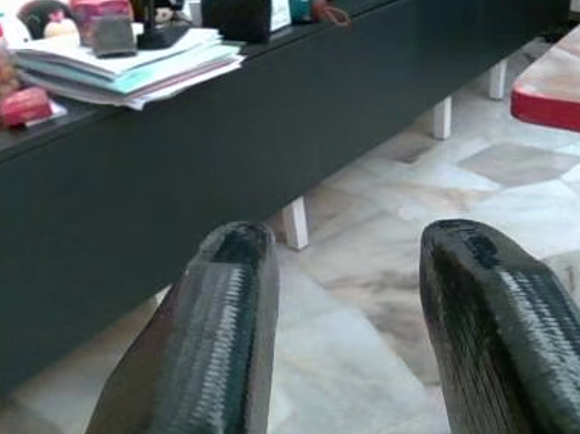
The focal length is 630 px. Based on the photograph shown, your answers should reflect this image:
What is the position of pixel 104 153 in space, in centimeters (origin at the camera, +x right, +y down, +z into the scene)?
(-26.0, -9.0, 89.6)

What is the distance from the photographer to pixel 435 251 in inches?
3.60

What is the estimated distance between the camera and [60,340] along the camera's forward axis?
94.0 cm

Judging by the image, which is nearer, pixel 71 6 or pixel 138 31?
pixel 138 31

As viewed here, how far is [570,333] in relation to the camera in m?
0.064

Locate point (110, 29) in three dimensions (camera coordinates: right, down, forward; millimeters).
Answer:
(-256, -270, 905)

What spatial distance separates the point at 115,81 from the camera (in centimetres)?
85.8

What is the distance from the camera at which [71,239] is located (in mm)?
901

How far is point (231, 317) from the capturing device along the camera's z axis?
6.8 centimetres

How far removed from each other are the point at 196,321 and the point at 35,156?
0.832 metres

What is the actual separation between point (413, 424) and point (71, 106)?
0.735m

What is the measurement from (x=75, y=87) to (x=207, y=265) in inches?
36.02

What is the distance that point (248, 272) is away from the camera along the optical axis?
75 mm

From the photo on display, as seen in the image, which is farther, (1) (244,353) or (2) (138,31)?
(2) (138,31)

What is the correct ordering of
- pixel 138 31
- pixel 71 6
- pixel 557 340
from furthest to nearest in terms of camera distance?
pixel 71 6 → pixel 138 31 → pixel 557 340

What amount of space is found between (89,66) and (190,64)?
0.461 feet

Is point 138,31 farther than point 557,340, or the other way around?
point 138,31

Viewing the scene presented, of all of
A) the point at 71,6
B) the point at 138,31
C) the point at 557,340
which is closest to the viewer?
the point at 557,340

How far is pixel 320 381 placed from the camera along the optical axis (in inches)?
45.37

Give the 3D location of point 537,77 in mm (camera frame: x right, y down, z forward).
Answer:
(153, -86, 383)

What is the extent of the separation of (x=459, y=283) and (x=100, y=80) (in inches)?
34.24

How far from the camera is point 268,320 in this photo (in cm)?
8.4

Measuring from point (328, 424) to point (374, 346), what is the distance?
0.200 m
